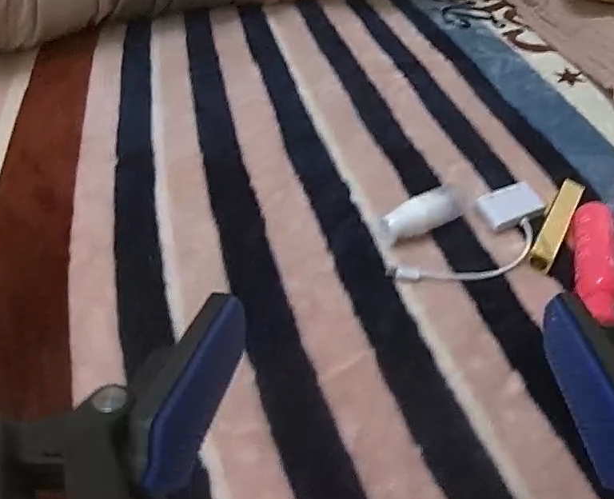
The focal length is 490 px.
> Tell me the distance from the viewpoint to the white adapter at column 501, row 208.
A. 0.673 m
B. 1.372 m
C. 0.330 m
C. 0.330 m
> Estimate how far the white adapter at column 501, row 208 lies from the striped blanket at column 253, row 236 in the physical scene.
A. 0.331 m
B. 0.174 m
B. 0.174 m
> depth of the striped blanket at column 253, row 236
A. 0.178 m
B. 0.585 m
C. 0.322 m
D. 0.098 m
C. 0.322 m
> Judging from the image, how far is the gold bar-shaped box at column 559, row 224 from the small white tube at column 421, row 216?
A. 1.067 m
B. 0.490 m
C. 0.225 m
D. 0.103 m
D. 0.103 m
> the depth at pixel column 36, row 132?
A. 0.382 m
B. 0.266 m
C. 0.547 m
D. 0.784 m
A. 0.382 m
